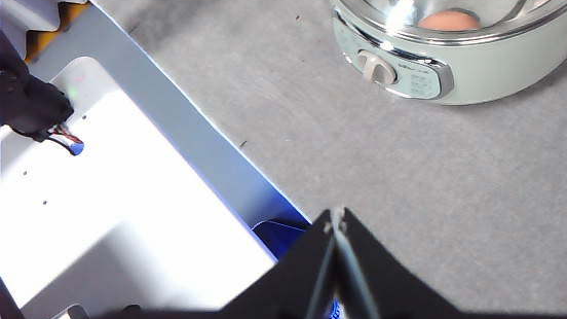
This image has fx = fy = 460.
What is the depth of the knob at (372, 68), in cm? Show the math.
Real span: about 3.5 cm
Opposite edges: (360, 62), (396, 80)
Span in the image = sqrt((396 - 360)^2 + (80 - 62)^2) = 40 px
Depth = focal length * real span / span in the image = 460 * 3.5 / 40 = 40.2 cm
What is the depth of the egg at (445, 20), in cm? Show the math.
Real span: about 5.3 cm
Opposite edges: (421, 20), (477, 20)
Span in the image = 477 - 421 = 56 px
Depth = focal length * real span / span in the image = 460 * 5.3 / 56 = 43.5 cm
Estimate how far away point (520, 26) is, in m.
0.327
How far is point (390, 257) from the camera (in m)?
0.100
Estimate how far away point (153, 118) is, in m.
0.521
